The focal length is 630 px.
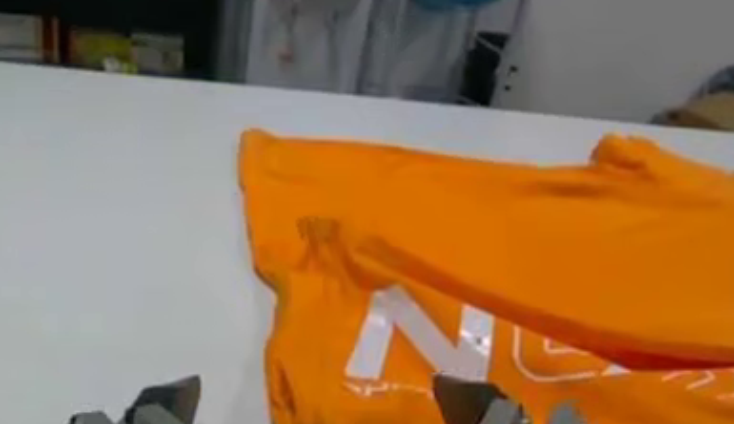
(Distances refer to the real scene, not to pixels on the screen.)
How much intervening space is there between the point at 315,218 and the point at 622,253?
8.04 inches

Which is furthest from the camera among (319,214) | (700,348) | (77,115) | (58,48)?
(58,48)

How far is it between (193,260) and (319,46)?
4.417 ft

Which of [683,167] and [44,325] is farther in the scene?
[683,167]

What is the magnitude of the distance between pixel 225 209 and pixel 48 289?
4.96 inches

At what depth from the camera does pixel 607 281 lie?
388 millimetres

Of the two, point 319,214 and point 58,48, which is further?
point 58,48

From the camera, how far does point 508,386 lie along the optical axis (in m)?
0.281

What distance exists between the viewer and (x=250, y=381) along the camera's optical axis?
25.1 cm

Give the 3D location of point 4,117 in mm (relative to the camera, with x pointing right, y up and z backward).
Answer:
(-266, 70, -436)

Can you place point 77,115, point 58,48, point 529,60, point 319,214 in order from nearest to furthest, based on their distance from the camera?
point 319,214, point 77,115, point 58,48, point 529,60

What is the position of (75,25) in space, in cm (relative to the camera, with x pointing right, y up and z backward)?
(-80.8, 51.5, -167.8)

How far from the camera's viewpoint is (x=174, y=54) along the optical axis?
67.35 inches

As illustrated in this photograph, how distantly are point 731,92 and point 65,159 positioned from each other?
2433 mm

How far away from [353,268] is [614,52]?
6.992 ft

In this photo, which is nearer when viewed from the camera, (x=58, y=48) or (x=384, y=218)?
(x=384, y=218)

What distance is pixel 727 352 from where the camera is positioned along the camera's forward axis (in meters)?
0.332

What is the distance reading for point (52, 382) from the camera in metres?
0.226

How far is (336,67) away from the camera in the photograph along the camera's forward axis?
64.15 inches

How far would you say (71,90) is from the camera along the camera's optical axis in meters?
0.508

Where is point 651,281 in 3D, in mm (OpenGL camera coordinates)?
(169, -43, -399)

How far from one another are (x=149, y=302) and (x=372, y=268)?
11.7cm

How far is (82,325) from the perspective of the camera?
0.847 ft
